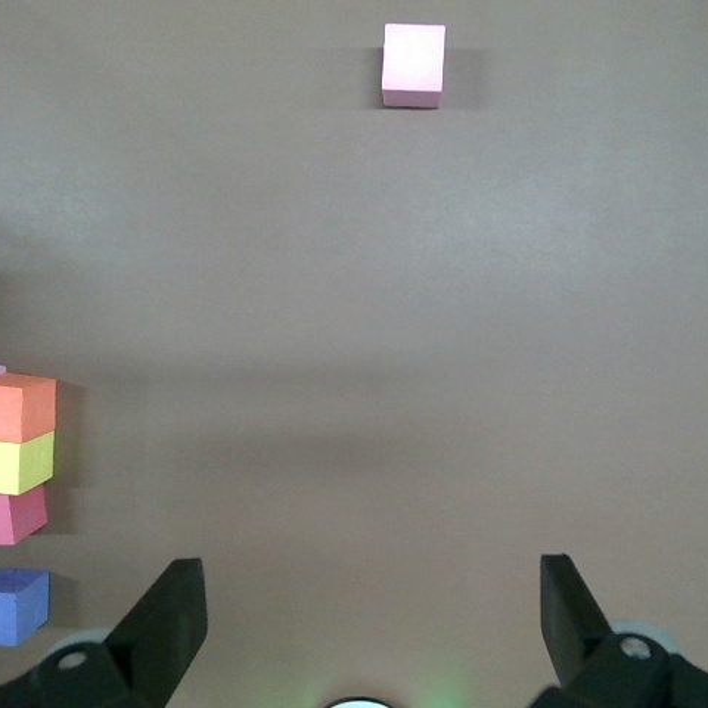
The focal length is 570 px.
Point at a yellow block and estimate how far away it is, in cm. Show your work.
Pixel: (0, 468)
Edge pixels: (7, 443), (10, 494)
Size in the image = √((10 − 7)² + (494 − 443)²) = 51 px
Physical size ≈ 5.8 cm
Depth = focal length × physical size ÷ size in the image = 570 × 5.8 ÷ 51 = 64.8 cm
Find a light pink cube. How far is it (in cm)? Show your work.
Pixel: (413, 50)
Edge pixels: (384, 64), (443, 67)
Size in the image = √((443 − 384)² + (67 − 64)²) = 59 px
Physical size ≈ 5.7 cm
Depth = focal length × physical size ÷ size in the image = 570 × 5.7 ÷ 59 = 55.1 cm
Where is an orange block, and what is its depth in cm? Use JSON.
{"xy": [11, 404], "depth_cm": 60.5}
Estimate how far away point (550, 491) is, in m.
0.675
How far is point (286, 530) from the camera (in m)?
0.689
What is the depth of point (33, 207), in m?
0.640
